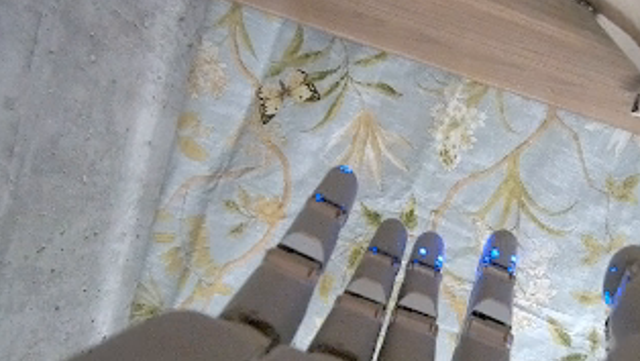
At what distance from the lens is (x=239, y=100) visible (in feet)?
2.207

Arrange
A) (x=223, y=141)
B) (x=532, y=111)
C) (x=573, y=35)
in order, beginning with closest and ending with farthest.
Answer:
(x=573, y=35), (x=532, y=111), (x=223, y=141)

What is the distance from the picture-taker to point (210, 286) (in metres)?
0.658

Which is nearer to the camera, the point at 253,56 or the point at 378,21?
the point at 378,21

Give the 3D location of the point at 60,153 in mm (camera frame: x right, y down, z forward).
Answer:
(-260, -17, 579)

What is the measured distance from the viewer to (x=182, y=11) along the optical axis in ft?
2.286

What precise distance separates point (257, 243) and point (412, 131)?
9.85 inches

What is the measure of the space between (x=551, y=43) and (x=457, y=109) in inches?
7.25

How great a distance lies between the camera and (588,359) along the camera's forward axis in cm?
52.6

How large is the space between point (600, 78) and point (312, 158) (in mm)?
365

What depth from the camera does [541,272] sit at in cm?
55.5

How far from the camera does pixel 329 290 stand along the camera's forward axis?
61.7 centimetres

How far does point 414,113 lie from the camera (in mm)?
617

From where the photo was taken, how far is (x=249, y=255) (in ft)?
2.131

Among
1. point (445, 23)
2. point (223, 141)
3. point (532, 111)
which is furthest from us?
point (223, 141)

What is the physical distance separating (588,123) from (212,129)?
501mm

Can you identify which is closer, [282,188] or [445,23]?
[445,23]

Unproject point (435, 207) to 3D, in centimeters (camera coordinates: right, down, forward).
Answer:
(15.4, 3.1, 59.8)

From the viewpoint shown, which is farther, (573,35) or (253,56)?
(253,56)

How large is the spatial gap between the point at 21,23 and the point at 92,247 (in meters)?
0.246

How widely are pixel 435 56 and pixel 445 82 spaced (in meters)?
0.054

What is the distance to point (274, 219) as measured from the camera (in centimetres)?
64.7

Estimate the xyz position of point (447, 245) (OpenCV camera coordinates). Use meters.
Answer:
(0.170, 0.078, 0.588)
